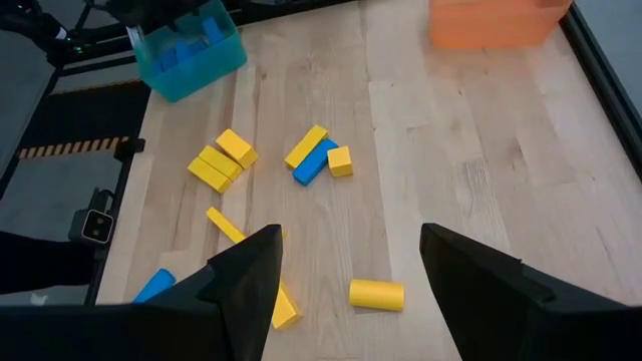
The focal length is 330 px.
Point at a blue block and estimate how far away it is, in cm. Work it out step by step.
Position in the image: (315, 160)
Endpoints: (297, 181), (333, 142)
Size in the image = √((333 - 297)² + (181 - 142)²) = 53 px
Actual size ≈ 7.9 cm
Distance = focal length · actual size / size in the image = 330 · 7.9 / 53 = 49.2 cm
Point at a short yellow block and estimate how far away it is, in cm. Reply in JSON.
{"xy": [204, 170], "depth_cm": 50.0}
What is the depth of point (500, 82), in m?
0.477
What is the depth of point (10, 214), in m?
1.675
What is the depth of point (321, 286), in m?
0.402
